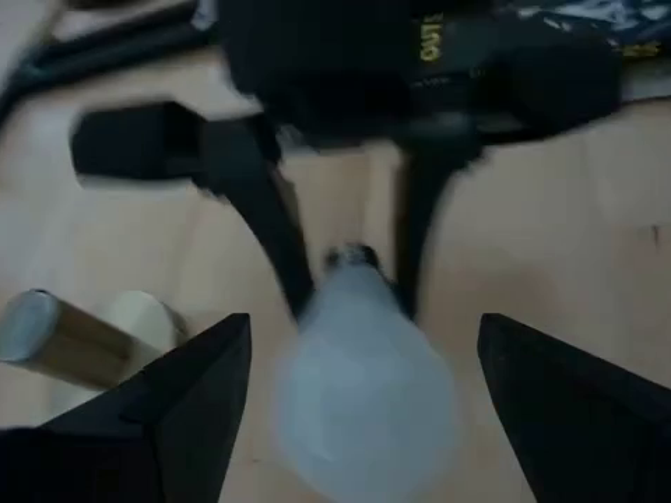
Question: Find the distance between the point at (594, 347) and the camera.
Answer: The point at (594, 347) sits about 21.8 centimeters away.

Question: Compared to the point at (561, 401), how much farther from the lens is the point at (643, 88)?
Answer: That's about 19.9 centimeters.

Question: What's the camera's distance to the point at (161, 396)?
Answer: The camera is 6.5 centimeters from the point at (161, 396).

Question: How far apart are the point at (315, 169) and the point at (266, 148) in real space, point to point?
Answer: Around 17.9 centimeters.

